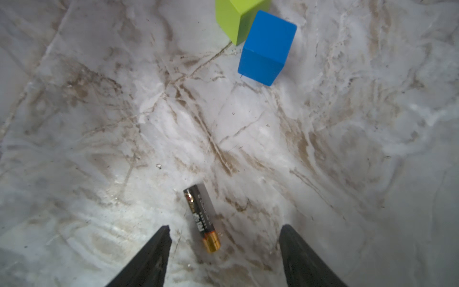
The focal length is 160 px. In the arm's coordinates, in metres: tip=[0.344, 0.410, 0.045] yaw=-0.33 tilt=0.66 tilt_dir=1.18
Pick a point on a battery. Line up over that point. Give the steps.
Battery: pixel (201, 218)
Going straight down, the gripper lands at: (222, 222)
Error right in the image ≈ -0.016 m
Error up in the image ≈ 0.005 m
Image right, in the arm's axes = (cos(yaw), sin(yaw)) = (cos(-0.33), sin(-0.33)) = (0.946, -0.324)
Image up, in the arm's axes = (-sin(yaw), cos(yaw)) = (0.324, 0.946)
Move = error right * image right + error up * image up = -0.016 * (0.946, -0.324) + 0.005 * (0.324, 0.946) = (-0.014, 0.010) m
New position = tip + move = (0.344, 0.410) + (-0.014, 0.010) = (0.330, 0.420) m
Distance to move = sqrt((-0.014)^2 + 0.010^2) = 0.017 m
Lined up to begin with (within 0.02 m)? 0.017 < 0.02, so yes
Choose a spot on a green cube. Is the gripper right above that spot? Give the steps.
Green cube: pixel (233, 17)
Going straight down, the gripper lands at: (222, 222)
Error right in the image ≈ 0.007 m
Error up in the image ≈ 0.138 m
Image right, in the arm's axes = (cos(yaw), sin(yaw)) = (cos(-0.33), sin(-0.33)) = (0.946, -0.324)
Image up, in the arm's axes = (-sin(yaw), cos(yaw)) = (0.324, 0.946)
Move = error right * image right + error up * image up = 0.007 * (0.946, -0.324) + 0.138 * (0.324, 0.946) = (0.051, 0.128) m
New position = tip + move = (0.344, 0.410) + (0.051, 0.128) = (0.395, 0.538) m
Distance to move = sqrt(0.051^2 + 0.128^2) = 0.138 m
Lined up (within 0.02 m)? 0.138 >= 0.02, so no
